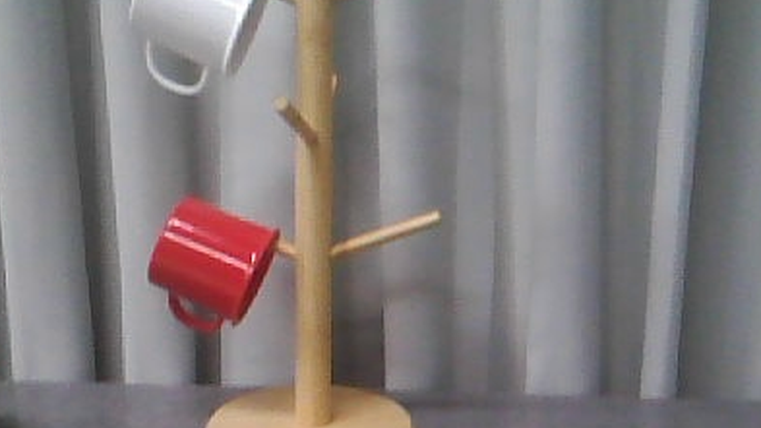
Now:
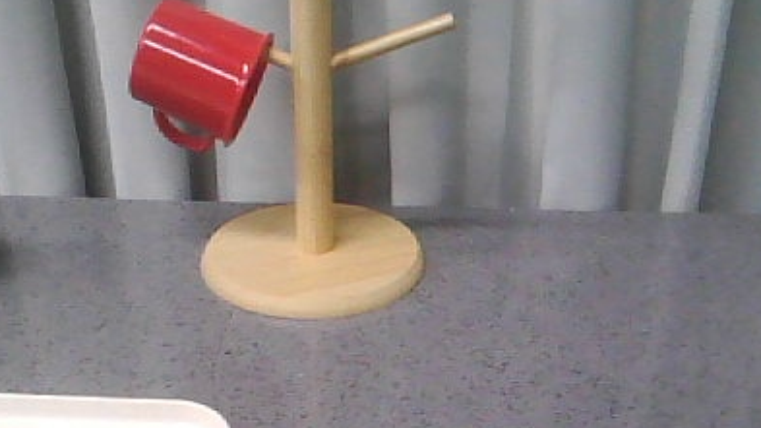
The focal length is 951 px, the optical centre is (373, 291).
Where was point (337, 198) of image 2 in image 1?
[335, 379]
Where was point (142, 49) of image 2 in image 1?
[161, 240]
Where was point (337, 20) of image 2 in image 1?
[337, 218]
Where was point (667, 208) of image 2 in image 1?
[645, 393]
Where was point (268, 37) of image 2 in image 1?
[274, 232]
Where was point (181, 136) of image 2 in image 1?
[191, 318]
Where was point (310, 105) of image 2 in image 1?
[312, 288]
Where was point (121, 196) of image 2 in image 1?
[128, 379]
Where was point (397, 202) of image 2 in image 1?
[391, 385]
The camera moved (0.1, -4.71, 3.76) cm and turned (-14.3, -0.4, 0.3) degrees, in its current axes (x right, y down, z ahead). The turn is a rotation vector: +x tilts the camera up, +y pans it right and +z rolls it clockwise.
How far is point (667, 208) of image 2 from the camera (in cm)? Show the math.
In image 1: (645, 393)
Lens distortion: small
Corrected for the turn = (645, 393) rotated by (14.3, 0.4, -0.3) degrees = (653, 153)
Shift in y = 153 − 208 = -55 px
Pixels from centre = 153 − 291 = -138 px
Depth = (focal length × move down − pixels from centre × move ahead) ÷ shift = (951 × (-4.71) − (-138) × 3.76) ÷ (-55) = (-4479.21 − (-518.88)) ÷ (-55) = -3960.33 ÷ (-55) = 72.0 cm
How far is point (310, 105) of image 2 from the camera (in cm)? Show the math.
In image 1: (312, 288)
Lens distortion: small
Corrected for the turn = (312, 288) rotated by (14.3, 0.4, -0.3) degrees = (316, 46)
Shift in y = 46 − 105 = -59 px
Pixels from centre = 46 − 291 = -245 px
Depth = (focal length × move down − pixels from centre × move ahead) ÷ shift = (951 × (-4.71) − (-245) × 3.76) ÷ (-59) = (-4479.21 − (-921.2)) ÷ (-59) = -3558.01 ÷ (-59) = 60.3 cm
